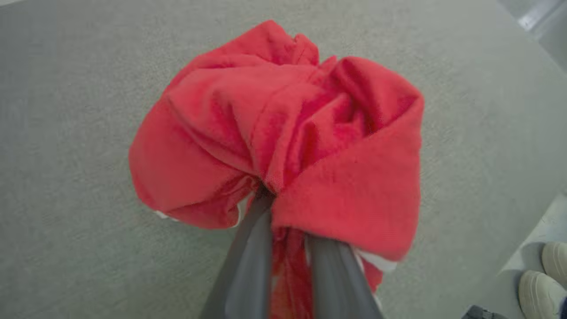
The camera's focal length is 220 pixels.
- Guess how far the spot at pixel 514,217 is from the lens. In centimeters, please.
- I'd say 20.2 centimeters.
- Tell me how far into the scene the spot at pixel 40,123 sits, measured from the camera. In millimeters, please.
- Looks like 147 millimeters.
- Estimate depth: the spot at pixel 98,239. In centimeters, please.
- It's about 12.8 centimeters away.
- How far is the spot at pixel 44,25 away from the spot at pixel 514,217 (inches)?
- Roughly 19.2 inches in a straight line.
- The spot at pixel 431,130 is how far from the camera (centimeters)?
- About 20.9 centimeters.
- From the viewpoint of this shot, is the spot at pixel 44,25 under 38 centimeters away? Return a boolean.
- True
